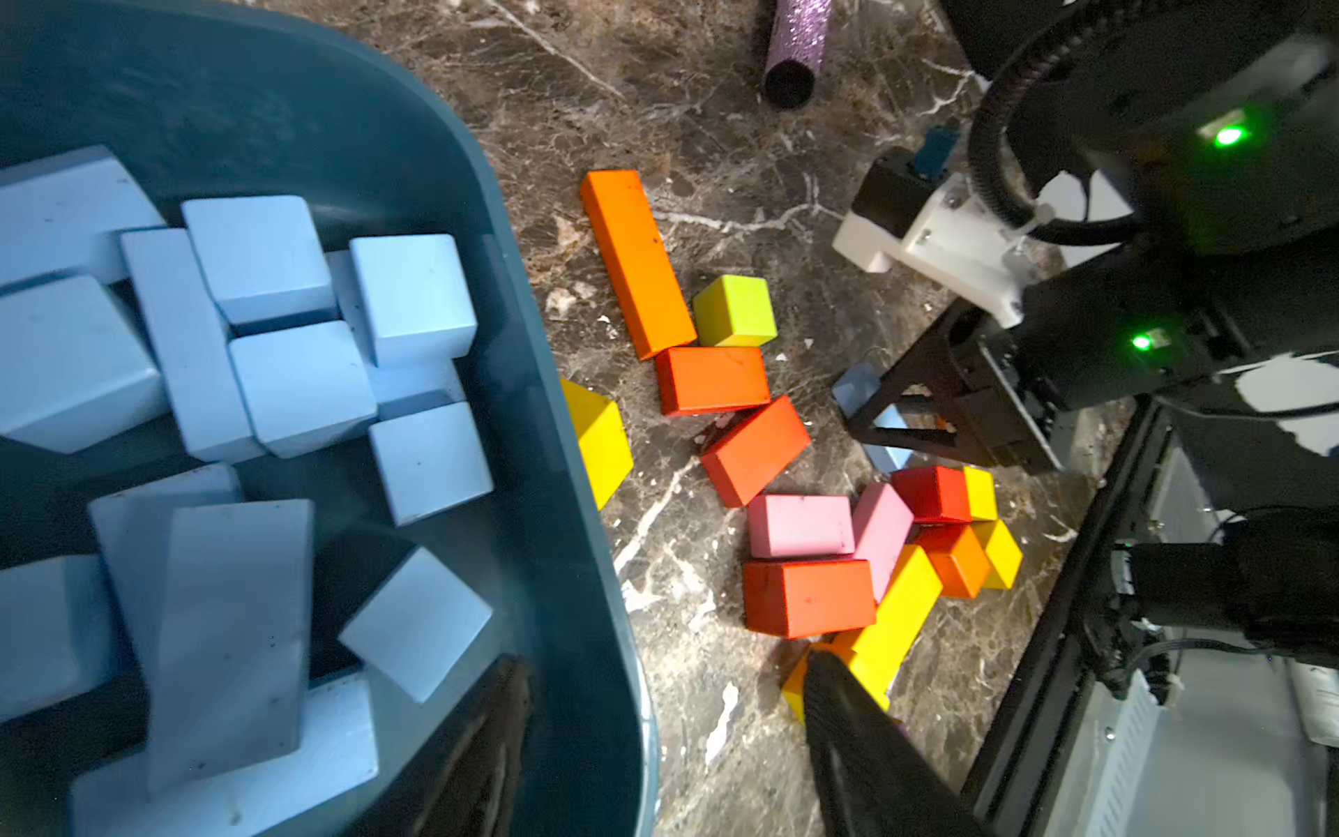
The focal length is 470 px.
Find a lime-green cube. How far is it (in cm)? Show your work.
Location: (732, 309)
Edge pixels: (726, 275), (739, 346)
Apparent span = √((739 - 726)² + (346 - 275)²) = 72 px
Real span ≈ 3.4 cm
Depth = focal length · real span / apparent span = 470 · 3.4 / 72 = 22.2 cm
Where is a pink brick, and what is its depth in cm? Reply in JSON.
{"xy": [792, 524], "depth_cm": 23.9}
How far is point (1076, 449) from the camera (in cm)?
44.9
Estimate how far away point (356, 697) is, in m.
0.140
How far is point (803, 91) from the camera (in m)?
0.334
